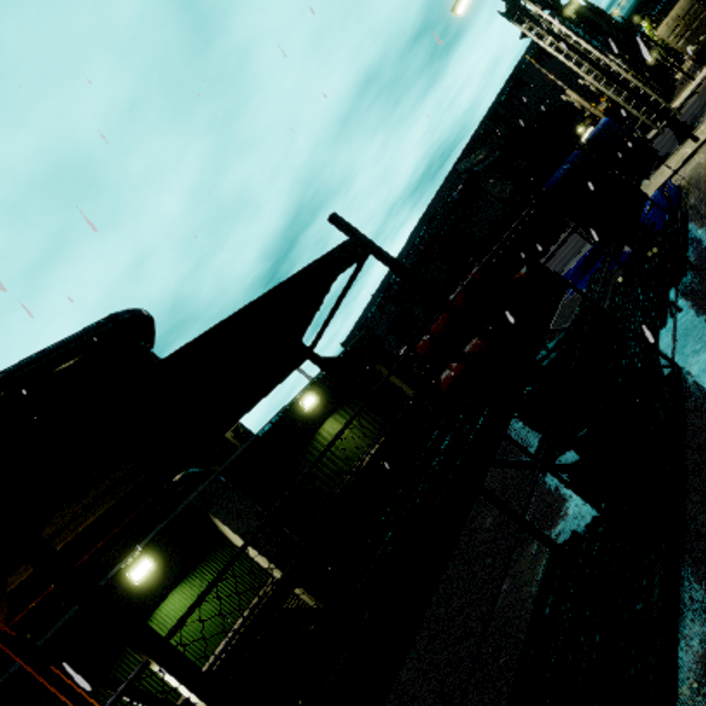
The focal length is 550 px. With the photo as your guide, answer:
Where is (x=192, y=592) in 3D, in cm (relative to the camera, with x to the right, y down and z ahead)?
(-329, 494, 1090)

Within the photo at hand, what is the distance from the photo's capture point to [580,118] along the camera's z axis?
5544 cm

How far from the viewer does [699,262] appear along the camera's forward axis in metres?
10.7

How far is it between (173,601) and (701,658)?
31.2 feet

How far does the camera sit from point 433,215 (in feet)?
168

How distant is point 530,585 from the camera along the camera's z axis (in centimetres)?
713

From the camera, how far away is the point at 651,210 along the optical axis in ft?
62.4

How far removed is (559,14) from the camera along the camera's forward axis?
6820 centimetres

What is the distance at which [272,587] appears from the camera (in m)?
11.3

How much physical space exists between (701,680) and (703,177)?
15.5m

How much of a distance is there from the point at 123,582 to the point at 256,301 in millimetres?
8420

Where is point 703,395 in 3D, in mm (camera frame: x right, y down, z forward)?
(4334, 556, 6842)

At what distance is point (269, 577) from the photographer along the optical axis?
1183 cm

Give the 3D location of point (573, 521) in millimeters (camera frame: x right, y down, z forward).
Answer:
(3013, 2337, 7397)

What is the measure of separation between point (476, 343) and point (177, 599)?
27.1ft

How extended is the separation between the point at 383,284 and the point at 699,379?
4922 centimetres

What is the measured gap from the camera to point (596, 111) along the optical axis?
79.3 feet

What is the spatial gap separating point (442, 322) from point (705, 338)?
13.6ft
